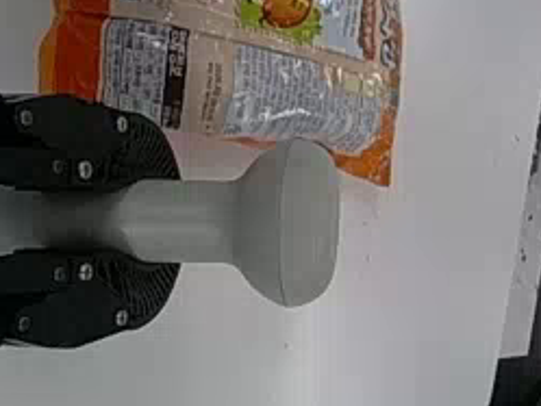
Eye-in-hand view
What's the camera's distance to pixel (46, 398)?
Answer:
29.2 centimeters
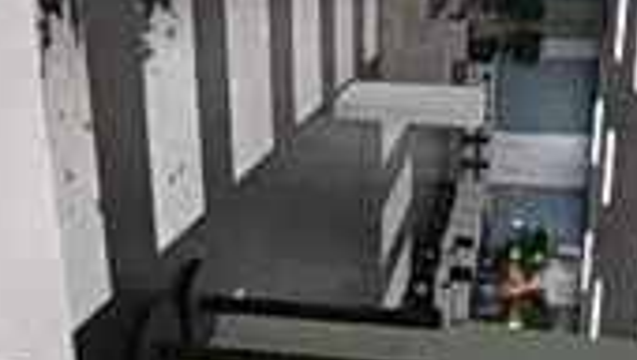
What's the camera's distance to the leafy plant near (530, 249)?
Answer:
1077.3 centimeters
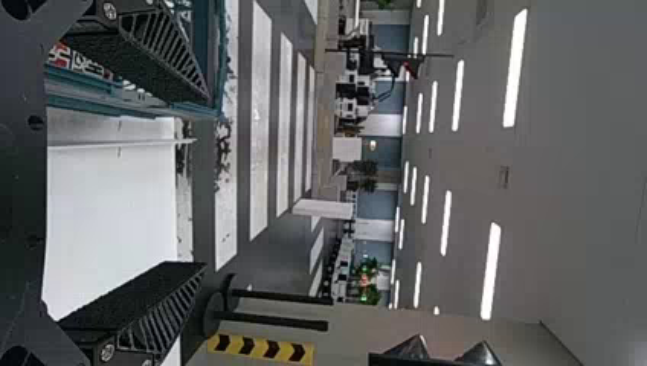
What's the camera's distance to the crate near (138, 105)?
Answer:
32.8 centimeters
